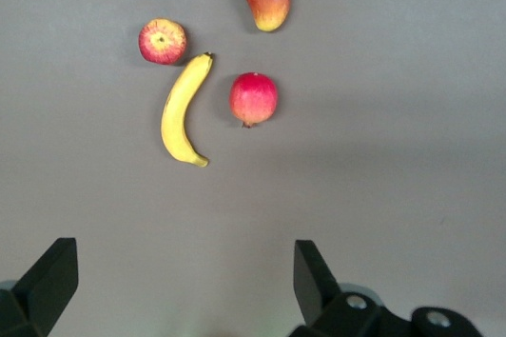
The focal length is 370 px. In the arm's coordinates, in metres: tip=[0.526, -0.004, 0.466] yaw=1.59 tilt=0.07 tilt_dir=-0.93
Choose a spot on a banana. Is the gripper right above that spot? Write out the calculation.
Banana: at (196, 71)
Spot straight below the gripper: (219, 118)
Gap right in the image ≈ -0.034 m
Gap up in the image ≈ 0.081 m
Image right, in the arm's axes = (cos(yaw), sin(yaw)) = (cos(1.59), sin(1.59)) = (-0.019, 1.000)
Image up, in the arm's axes = (-sin(yaw), cos(yaw)) = (-1.000, -0.019)
Move = gap right · image right + gap up · image up = -0.034 · (-0.019, 1.000) + 0.081 · (-1.000, -0.019) = (-0.080, -0.036) m
Goal = tip + move = (0.526, -0.004) + (-0.080, -0.036) = (0.446, -0.040) m
Distance to move = √((-0.080)² + (-0.036)²) = 0.088 m
Lined up (within 0.02 m)? 0.088 ≥ 0.02, so no
